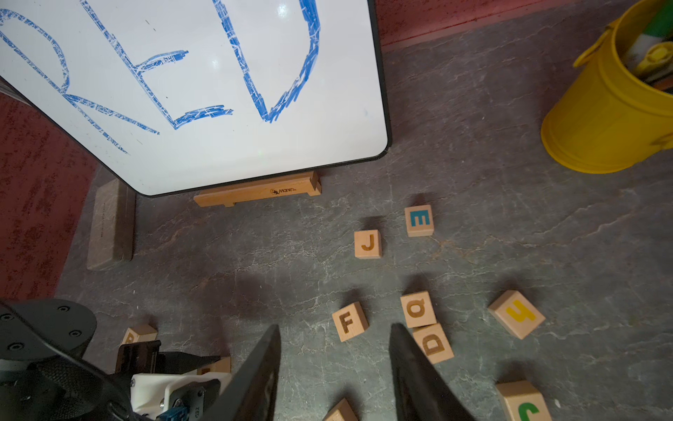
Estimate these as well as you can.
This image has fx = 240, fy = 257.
The whiteboard near 218,73 appears at a camera distance of 23.5 centimetres.
From the look of it, the spot at 612,239 is 23.5 centimetres from the camera.
The distance between the lens and the spot at 410,340 is 8.2 centimetres.
A straight line from the spot at 403,131 to the whiteboard near 218,73 would be 24.0 centimetres long.
Seen from the camera, the spot at 361,351 lies at a depth of 28.0 centimetres.
